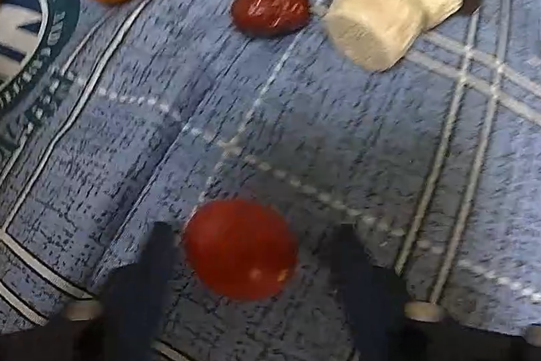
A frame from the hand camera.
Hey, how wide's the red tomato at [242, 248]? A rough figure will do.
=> Approximately 3 cm.
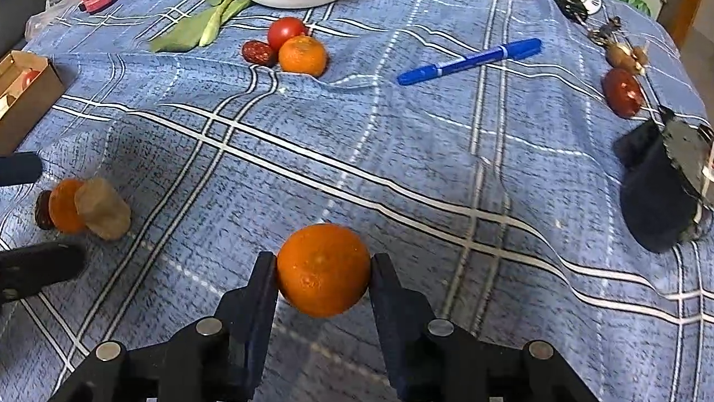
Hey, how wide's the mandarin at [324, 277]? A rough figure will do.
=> Approximately 3 cm.
